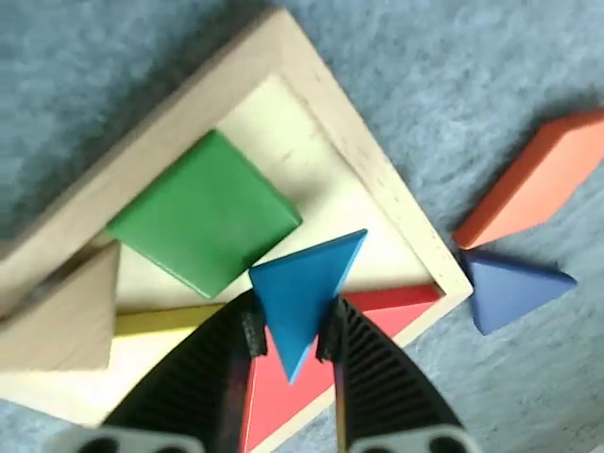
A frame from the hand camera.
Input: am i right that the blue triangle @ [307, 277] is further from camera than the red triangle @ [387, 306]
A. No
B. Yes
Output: A
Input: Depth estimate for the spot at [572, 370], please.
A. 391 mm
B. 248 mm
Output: B
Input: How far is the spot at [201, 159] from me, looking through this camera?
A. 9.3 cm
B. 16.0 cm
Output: A
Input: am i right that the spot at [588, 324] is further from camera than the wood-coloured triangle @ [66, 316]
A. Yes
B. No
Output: A
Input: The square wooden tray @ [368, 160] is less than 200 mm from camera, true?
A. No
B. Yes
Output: B
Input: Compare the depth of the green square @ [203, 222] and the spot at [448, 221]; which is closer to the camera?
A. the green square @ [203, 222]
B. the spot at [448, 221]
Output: A
